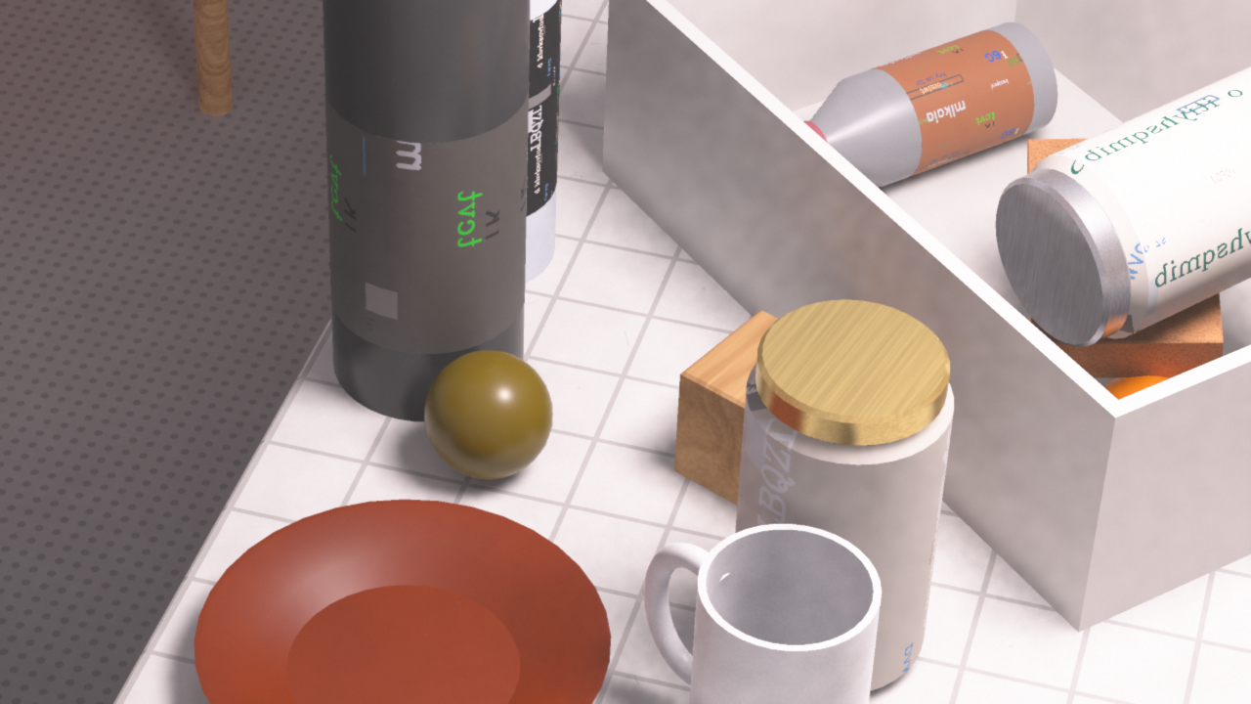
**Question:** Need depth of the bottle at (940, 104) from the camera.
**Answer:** 1.58 m, roughly.

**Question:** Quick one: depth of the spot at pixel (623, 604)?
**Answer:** The depth is 1.38 m.

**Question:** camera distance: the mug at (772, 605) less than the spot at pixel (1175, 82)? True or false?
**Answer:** True.

